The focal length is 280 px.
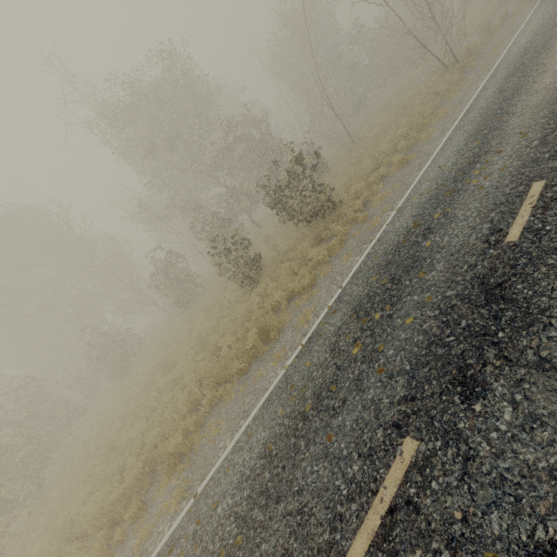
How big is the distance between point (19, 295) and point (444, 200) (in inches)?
1143

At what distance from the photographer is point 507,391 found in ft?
10.2

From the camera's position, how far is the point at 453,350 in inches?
153

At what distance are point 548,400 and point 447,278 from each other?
2443 millimetres

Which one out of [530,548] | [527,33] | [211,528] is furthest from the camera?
[527,33]

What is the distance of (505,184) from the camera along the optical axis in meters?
5.56

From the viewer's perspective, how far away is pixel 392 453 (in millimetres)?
3500

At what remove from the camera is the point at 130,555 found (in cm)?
620

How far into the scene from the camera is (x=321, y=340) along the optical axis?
640cm

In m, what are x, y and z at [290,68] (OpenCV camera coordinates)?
(1.15, -20.66, 27.38)

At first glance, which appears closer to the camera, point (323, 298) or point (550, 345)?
point (550, 345)

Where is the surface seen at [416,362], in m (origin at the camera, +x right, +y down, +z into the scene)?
(2.07, 1.26, 4.17)

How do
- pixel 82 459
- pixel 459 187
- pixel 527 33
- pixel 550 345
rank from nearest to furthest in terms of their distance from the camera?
pixel 550 345
pixel 459 187
pixel 527 33
pixel 82 459

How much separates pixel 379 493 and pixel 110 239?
30.3 metres

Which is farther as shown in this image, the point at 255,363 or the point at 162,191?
the point at 162,191

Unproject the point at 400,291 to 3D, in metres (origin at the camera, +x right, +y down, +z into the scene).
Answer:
(2.44, 0.25, 5.56)

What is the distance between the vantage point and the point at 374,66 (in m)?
29.2

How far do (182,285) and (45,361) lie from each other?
54.8ft

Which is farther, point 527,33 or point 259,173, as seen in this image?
point 259,173

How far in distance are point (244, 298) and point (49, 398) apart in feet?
55.2

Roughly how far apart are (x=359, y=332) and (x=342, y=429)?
1937 mm

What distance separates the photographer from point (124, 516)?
696 centimetres

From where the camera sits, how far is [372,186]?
11.6m
